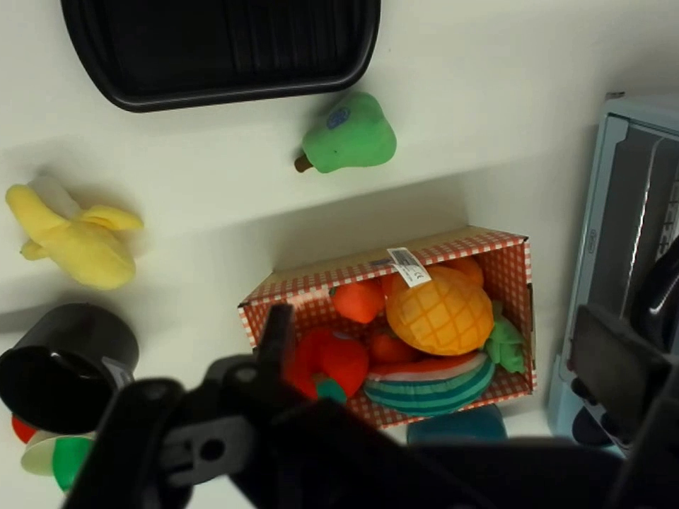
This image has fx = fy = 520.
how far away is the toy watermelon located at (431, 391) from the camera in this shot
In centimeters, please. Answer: 49.9 centimeters
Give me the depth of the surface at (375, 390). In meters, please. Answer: 0.527 meters
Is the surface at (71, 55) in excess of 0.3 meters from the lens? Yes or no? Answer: yes
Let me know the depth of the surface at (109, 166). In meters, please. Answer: 0.491 meters
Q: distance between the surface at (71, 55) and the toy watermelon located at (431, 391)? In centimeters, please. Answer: 44.6 centimeters
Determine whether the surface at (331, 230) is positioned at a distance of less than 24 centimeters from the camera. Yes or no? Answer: no
